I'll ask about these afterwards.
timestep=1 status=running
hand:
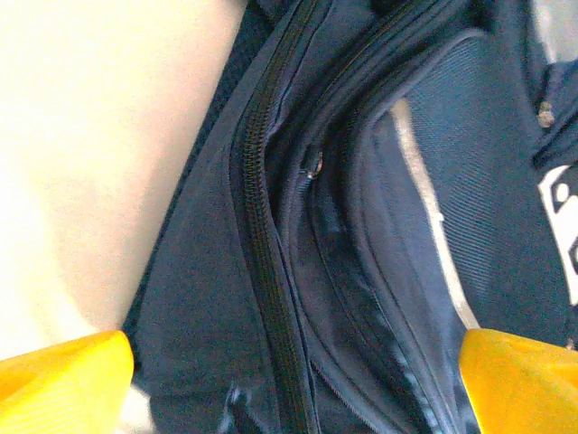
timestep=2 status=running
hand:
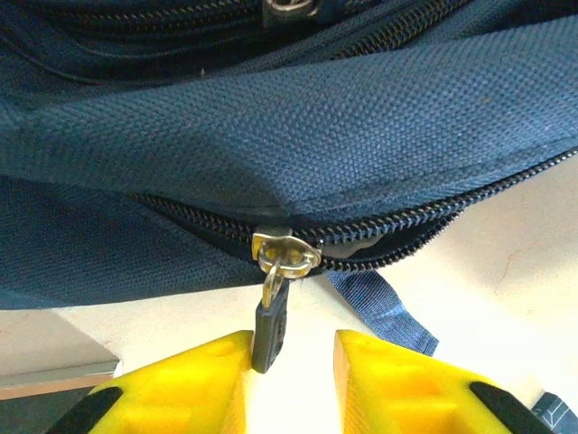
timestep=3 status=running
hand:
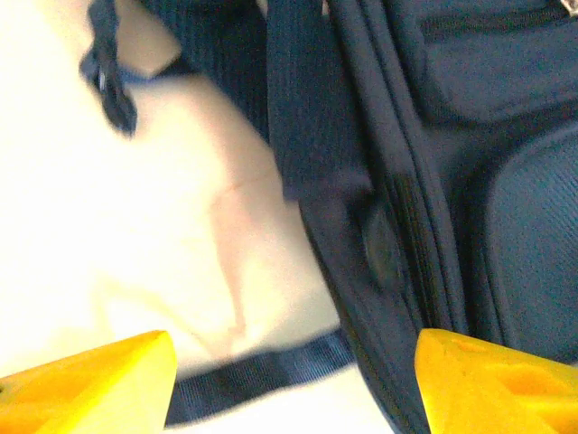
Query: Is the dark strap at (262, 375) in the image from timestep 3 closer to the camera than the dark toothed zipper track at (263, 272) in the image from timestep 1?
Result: No.
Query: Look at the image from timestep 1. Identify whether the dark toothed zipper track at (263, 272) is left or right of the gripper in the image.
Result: Left.
